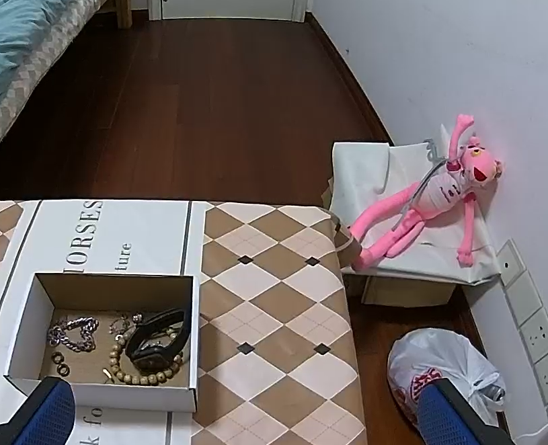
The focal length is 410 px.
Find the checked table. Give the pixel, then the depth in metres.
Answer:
(282, 344), 0.432 metres

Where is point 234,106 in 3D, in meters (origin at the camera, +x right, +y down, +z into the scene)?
(-0.149, -0.454, 1.572)

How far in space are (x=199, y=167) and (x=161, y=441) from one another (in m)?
1.041

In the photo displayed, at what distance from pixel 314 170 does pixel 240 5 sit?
1448 mm

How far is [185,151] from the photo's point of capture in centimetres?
135.0

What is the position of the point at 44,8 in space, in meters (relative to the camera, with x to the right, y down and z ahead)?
(-0.612, -0.609, 0.904)

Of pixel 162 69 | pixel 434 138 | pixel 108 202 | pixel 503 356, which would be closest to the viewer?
pixel 108 202

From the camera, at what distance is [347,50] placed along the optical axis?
1759mm

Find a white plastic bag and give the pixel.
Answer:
(444,370)

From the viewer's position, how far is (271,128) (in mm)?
1494

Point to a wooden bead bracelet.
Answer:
(140, 380)

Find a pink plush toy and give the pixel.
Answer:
(429,195)

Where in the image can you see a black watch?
(159, 337)

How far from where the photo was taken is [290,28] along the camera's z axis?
225.2 centimetres

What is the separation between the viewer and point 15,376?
0.309m

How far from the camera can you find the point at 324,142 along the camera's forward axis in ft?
4.819

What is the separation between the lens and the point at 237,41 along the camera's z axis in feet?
6.665

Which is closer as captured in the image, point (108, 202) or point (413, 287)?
point (108, 202)

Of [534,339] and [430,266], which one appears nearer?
[534,339]

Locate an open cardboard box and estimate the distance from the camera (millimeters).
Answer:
[26, 330], 344 millimeters

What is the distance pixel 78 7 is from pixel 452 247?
53.76 inches

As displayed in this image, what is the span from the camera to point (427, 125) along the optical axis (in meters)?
1.129

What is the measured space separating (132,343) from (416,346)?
0.646 m
